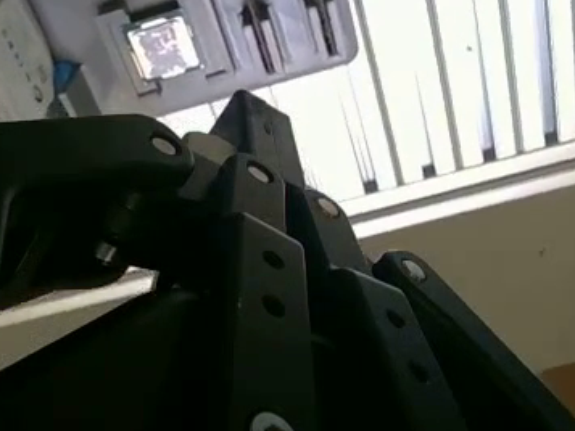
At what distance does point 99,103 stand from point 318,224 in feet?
0.962

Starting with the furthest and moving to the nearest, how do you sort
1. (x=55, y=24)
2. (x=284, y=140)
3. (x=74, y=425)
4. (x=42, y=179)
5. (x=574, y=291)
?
1. (x=574, y=291)
2. (x=55, y=24)
3. (x=284, y=140)
4. (x=42, y=179)
5. (x=74, y=425)

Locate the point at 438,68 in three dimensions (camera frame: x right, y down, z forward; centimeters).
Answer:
(9.1, -9.0, 38.7)

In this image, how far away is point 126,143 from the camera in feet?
0.338

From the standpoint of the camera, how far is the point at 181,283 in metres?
0.107

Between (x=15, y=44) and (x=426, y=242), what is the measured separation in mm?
314

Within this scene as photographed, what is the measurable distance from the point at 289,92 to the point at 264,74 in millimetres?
25

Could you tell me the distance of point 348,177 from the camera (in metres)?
0.432

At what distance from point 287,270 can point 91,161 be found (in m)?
0.034

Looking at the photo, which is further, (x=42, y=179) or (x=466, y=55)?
(x=466, y=55)

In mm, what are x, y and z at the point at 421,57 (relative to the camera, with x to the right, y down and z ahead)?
(80, -95, 382)

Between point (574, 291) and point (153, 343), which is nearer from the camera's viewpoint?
point (153, 343)

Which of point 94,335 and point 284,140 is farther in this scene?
point 284,140

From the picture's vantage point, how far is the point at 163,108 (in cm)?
38.1

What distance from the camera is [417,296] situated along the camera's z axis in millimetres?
111

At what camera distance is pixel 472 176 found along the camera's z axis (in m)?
0.436

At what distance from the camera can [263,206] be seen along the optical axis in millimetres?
108

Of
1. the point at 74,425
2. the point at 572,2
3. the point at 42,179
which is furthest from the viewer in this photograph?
the point at 572,2

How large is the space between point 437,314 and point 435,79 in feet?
1.008

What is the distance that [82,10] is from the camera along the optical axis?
34.0 cm

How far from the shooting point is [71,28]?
0.346 meters

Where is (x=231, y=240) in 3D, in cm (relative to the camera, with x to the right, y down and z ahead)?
(-0.8, 0.3, 9.1)

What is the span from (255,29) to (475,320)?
25.7 cm
